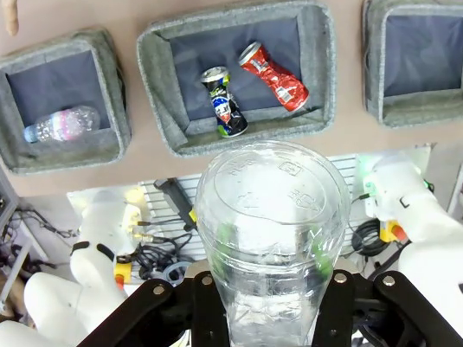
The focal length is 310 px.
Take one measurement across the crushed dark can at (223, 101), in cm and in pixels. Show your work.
Actual size ≈ 12.0 cm
Opposite edges: (211, 68), (235, 135)
Size in pixels = √((235 - 211)² + (135 - 68)²) = 71 px
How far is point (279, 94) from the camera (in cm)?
50.6
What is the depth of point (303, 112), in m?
0.556
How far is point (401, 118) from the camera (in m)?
0.533
